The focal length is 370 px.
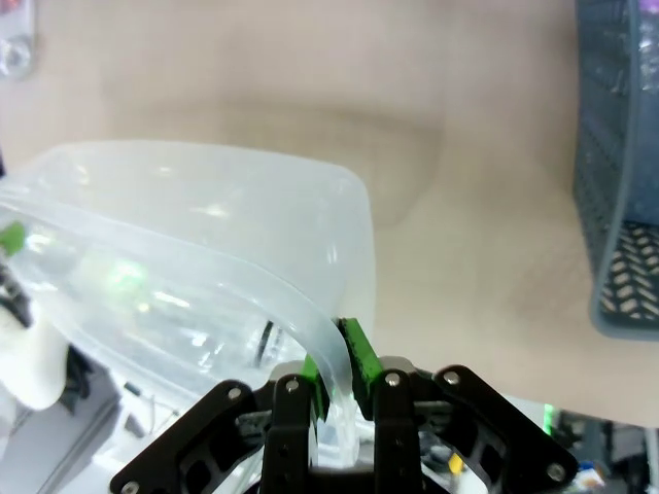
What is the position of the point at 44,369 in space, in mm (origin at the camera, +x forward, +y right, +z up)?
(499, -498, -202)

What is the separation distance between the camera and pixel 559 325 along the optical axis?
0.996 feet

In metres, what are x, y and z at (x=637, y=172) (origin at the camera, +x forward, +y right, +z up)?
(0.205, 0.227, 0.060)

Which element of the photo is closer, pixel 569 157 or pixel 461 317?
pixel 569 157

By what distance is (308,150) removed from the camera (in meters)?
0.302

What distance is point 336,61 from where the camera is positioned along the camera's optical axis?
25.2 cm

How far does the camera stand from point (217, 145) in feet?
1.084

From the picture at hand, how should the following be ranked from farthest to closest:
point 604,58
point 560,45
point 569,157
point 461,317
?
point 461,317 → point 569,157 → point 560,45 → point 604,58

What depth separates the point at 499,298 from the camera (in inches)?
12.37

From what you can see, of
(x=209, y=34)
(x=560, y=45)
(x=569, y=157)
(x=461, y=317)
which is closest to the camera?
(x=560, y=45)

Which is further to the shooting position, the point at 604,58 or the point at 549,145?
the point at 549,145

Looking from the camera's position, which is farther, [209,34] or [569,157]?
[209,34]

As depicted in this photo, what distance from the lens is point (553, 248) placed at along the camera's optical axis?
10.57 inches

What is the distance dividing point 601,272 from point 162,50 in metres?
0.380

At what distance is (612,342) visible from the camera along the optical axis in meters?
0.290

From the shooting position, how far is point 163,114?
1.092 ft

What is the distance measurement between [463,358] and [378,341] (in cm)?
9.5

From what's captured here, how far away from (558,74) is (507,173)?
3.32 inches

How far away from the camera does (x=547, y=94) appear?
209 millimetres

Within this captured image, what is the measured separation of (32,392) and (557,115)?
0.778 meters

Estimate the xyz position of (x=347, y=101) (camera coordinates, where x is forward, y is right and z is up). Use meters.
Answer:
(0.267, 0.013, 0.115)

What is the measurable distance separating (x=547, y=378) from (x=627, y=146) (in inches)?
12.26

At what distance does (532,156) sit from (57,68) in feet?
1.758
